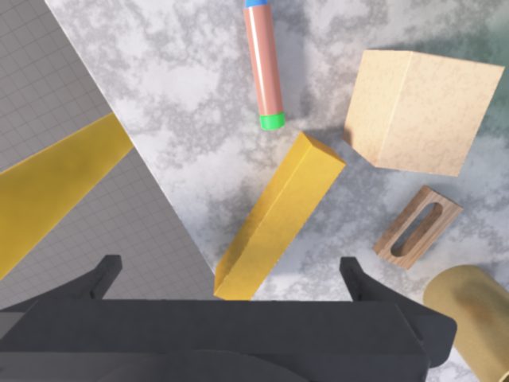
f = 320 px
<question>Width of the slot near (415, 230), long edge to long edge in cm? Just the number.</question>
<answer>2.0</answer>
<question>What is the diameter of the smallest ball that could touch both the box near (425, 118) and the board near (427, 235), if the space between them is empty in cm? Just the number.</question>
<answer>4.5</answer>
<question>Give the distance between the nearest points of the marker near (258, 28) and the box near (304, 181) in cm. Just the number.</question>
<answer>1.7</answer>
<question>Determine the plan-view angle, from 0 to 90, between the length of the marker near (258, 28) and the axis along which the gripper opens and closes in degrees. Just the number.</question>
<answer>80</answer>
